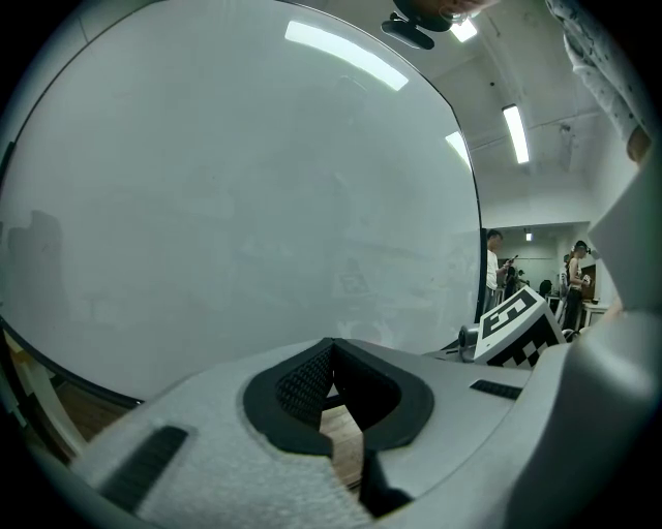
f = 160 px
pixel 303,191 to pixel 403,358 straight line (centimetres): 17.8
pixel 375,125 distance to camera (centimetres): 20.5
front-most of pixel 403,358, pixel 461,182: pixel 403,358
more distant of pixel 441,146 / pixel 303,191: pixel 441,146
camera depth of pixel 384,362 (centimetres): 7.0
